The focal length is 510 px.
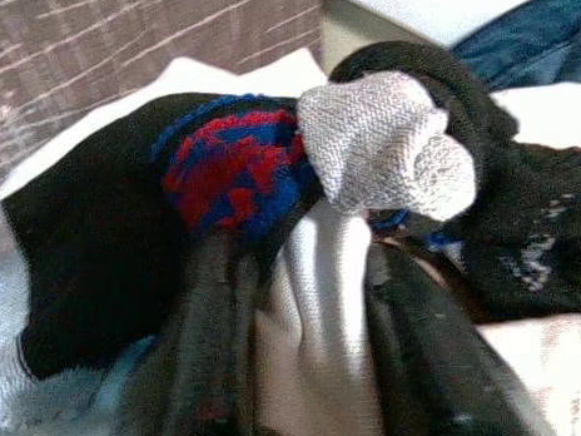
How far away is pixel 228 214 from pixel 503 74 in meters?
0.244

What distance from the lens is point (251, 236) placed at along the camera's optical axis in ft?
0.290

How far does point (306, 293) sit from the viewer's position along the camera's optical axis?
0.083 metres

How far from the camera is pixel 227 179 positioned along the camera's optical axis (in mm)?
94

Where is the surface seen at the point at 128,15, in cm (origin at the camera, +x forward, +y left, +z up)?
(25.5, 8.3, 10.4)

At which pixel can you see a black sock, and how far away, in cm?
[98, 247], 11.1 cm

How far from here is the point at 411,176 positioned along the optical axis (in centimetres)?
7.6

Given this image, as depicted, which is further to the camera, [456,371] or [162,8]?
[162,8]

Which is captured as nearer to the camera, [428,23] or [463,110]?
[463,110]

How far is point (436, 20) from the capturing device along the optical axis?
1.038 feet

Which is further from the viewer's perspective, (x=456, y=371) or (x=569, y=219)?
(x=569, y=219)

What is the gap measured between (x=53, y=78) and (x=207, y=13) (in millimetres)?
94

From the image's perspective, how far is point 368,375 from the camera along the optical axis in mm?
74

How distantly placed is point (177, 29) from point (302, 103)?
21.3 centimetres

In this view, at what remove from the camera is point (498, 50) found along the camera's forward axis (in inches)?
11.28

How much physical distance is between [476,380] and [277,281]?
3.6 centimetres

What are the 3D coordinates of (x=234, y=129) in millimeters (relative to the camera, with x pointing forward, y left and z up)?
(100, 11, 17)

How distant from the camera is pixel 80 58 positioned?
0.246 meters
